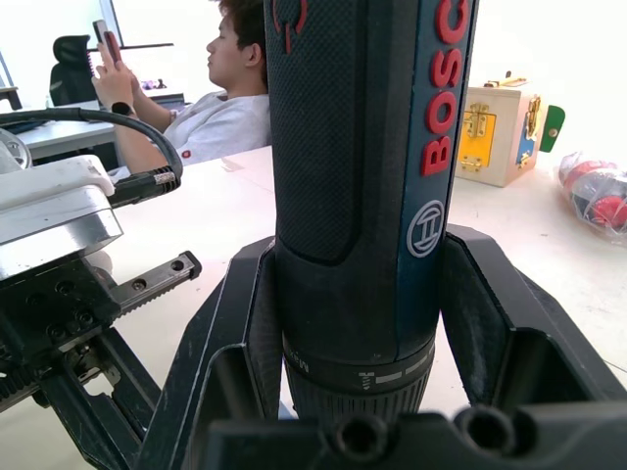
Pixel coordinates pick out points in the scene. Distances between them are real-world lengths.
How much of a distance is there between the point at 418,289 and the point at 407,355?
1.7cm

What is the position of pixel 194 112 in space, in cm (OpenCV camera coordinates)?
(-32.5, -32.6, 102.2)

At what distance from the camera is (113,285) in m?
0.167

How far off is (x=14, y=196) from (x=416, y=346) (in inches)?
4.49

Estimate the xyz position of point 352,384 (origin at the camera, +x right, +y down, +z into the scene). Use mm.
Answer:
(8, 33, 86)

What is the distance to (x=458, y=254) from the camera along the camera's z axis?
0.250ft

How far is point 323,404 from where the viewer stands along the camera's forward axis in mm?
90

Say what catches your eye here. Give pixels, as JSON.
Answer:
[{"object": "person", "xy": [220, 99]}]

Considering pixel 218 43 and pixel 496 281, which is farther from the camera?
pixel 218 43

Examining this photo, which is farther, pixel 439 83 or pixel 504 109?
pixel 504 109

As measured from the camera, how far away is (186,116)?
102.5 cm

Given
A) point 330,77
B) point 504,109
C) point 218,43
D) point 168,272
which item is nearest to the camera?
point 330,77

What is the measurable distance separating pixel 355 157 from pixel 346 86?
0.037 feet

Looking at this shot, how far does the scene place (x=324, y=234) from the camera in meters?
0.072

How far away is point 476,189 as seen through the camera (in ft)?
1.721

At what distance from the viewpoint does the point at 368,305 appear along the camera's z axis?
7.6 centimetres

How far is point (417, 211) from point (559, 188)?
0.516 meters

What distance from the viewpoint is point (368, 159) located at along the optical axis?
6.5 centimetres
